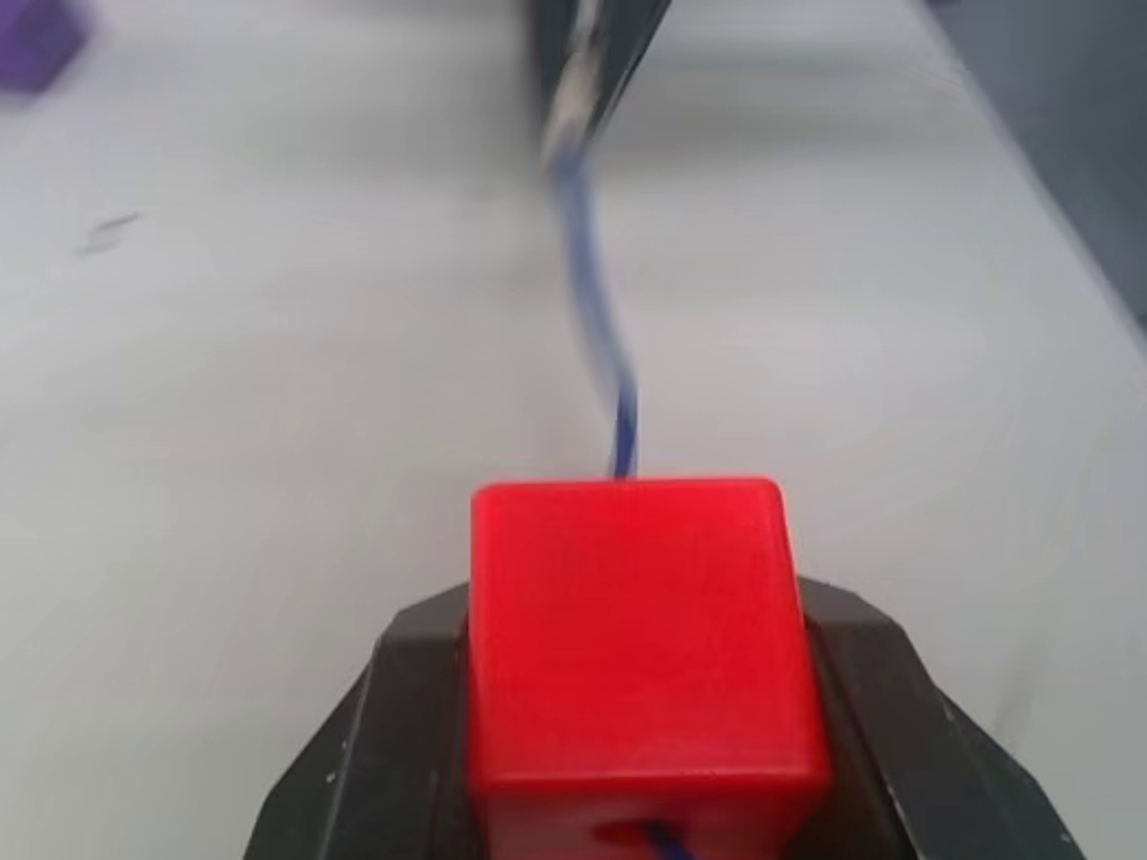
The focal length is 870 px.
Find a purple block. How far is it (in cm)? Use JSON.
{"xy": [12, 44], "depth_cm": 16.8}
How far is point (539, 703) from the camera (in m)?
0.070
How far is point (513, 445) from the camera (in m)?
0.112
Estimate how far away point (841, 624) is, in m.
0.077
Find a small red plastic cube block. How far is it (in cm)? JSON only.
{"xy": [644, 690], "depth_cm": 7.0}
